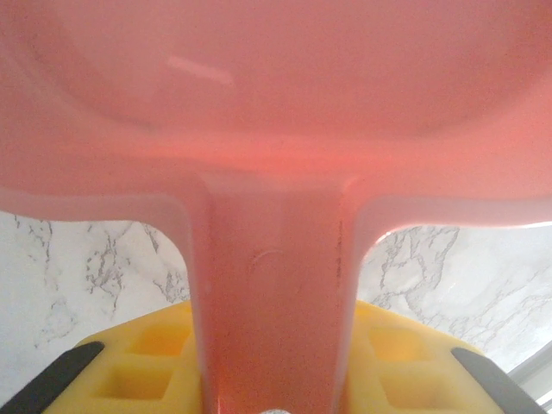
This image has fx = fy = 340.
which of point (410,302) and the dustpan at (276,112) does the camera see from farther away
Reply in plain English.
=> Farther: point (410,302)
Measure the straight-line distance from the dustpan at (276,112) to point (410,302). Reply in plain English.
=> Roughly 4.3 inches in a straight line.
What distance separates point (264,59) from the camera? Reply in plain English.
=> Its depth is about 3.1 inches.
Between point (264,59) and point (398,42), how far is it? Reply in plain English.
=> Somewhere around 1.2 inches.
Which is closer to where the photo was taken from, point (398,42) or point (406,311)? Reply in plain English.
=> It's point (398,42).
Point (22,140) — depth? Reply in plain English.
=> Approximately 2.6 inches.
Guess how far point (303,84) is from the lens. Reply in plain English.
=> 3.2 inches or so.
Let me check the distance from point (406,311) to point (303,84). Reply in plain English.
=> My estimate is 4.6 inches.
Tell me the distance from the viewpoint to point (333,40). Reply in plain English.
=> Approximately 3.0 inches.
